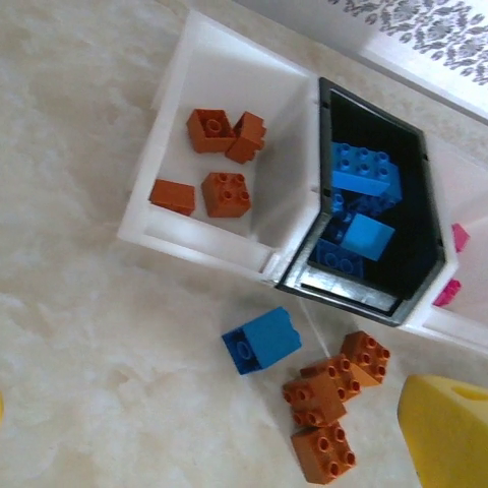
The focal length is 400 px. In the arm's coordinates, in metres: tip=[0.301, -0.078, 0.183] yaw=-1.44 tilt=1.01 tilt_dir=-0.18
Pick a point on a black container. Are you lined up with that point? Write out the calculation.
Black container: pixel (356, 295)
Spot straight below the gripper: (71, 429)
Error right in the image ≈ 0.195 m
Error up in the image ≈ 0.098 m
Image right, in the arm's axes = (cos(yaw), sin(yaw)) = (cos(-1.44), sin(-1.44)) = (0.130, -0.991)
Image up, in the arm's axes = (-sin(yaw), cos(yaw)) = (0.991, 0.130)
Move = error right × image right + error up × image up = 0.195 × (0.130, -0.991) + 0.098 × (0.991, 0.130) = (0.122, -0.181) m
Goal = tip + move = (0.301, -0.078) + (0.122, -0.181) = (0.423, -0.259) m
Distance to move = √(0.122² + (-0.181)²) = 0.218 m
Lined up (within 0.02 m)? 0.218 ≥ 0.02, so no
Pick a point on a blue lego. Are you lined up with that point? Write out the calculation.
Blue lego: pixel (261, 339)
Spot straight below the gripper: (71, 429)
Error right in the image ≈ 0.111 m
Error up in the image ≈ 0.057 m
Image right, in the arm's axes = (cos(yaw), sin(yaw)) = (cos(-1.44), sin(-1.44)) = (0.130, -0.991)
Image up, in the arm's axes = (-sin(yaw), cos(yaw)) = (0.991, 0.130)
Move = error right × image right + error up × image up = 0.111 × (0.130, -0.991) + 0.057 × (0.991, 0.130) = (0.071, -0.103) m
Goal = tip + move = (0.301, -0.078) + (0.071, -0.103) = (0.372, -0.181) m
Distance to move = √(0.071² + (-0.103)²) = 0.125 m
Lined up (within 0.02 m)? 0.125 ≥ 0.02, so no
